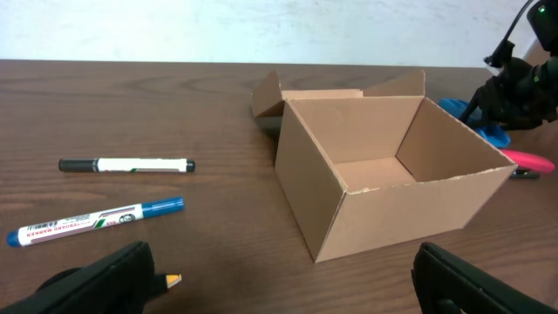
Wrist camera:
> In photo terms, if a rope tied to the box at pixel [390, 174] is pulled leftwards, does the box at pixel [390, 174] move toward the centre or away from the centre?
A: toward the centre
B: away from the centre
A
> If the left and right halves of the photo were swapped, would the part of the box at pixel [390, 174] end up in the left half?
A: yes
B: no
A
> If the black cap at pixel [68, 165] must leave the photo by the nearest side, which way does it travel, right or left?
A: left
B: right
A
